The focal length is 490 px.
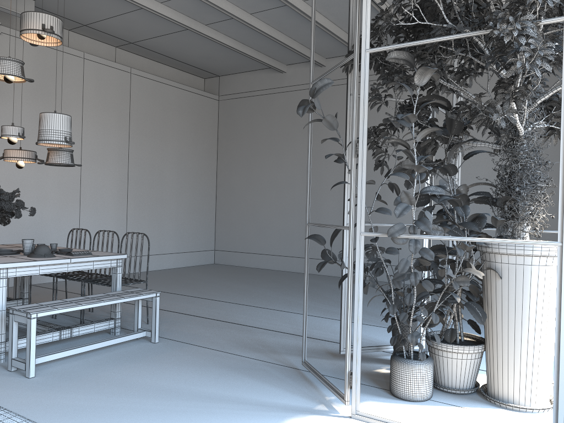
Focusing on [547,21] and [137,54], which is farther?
[137,54]

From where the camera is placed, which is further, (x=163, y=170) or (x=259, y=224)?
(x=259, y=224)

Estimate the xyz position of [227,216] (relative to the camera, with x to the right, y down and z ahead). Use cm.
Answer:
(-123, 12, 1108)

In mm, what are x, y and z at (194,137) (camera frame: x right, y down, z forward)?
(-1899, -1600, 10628)

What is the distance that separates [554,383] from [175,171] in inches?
343

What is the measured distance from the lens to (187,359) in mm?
4061

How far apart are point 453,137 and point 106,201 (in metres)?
6.70

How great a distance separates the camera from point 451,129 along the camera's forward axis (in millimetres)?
3550

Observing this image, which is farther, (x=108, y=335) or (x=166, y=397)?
(x=108, y=335)

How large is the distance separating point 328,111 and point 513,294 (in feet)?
23.1

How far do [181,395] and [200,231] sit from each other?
303 inches

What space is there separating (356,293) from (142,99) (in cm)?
761

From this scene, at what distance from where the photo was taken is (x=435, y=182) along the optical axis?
28.0 ft

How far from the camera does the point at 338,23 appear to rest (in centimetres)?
792

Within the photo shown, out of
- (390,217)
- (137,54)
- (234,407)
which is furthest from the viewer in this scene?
(137,54)

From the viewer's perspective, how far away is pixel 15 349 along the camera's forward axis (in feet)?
12.0

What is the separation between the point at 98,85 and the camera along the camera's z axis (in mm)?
8566

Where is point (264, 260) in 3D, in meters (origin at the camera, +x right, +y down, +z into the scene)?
(-0.39, 1.06, 10.51)

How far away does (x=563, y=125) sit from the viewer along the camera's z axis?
242cm

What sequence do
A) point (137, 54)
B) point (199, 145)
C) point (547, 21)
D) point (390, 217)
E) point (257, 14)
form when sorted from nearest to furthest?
point (547, 21), point (257, 14), point (390, 217), point (137, 54), point (199, 145)

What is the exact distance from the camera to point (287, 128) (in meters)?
10.2

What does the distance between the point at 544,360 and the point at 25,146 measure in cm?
739

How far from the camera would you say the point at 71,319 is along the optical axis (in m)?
5.40
